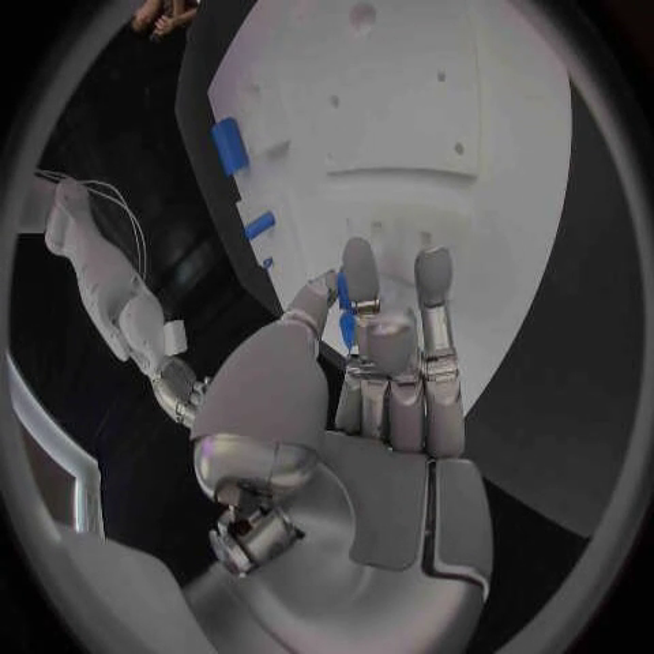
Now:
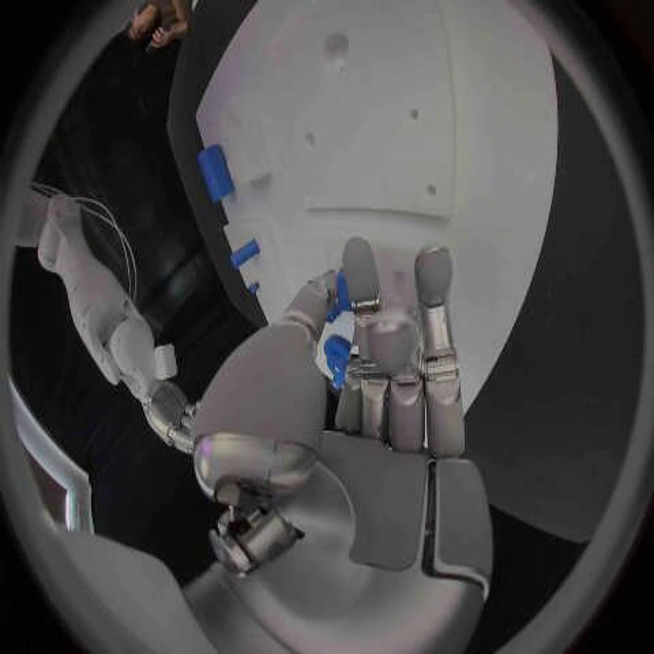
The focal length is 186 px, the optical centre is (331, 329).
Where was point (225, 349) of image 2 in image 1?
[235, 332]
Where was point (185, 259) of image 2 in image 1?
[194, 246]
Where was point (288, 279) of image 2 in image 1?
[304, 251]
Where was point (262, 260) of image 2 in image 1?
[277, 232]
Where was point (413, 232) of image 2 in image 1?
[440, 193]
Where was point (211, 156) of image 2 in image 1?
[225, 128]
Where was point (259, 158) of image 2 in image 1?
[278, 125]
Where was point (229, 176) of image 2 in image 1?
[244, 148]
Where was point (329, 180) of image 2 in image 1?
[354, 142]
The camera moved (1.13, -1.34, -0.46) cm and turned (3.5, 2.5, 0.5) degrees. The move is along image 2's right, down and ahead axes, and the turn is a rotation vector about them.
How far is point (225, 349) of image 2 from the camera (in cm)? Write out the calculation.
In image 1: (235, 332)
Lens distortion: too large to triangulate
Depth ~ 101.5 cm
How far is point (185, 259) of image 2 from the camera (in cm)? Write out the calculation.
In image 1: (194, 246)
Lens distortion: too large to triangulate
Depth ~ 75.5 cm
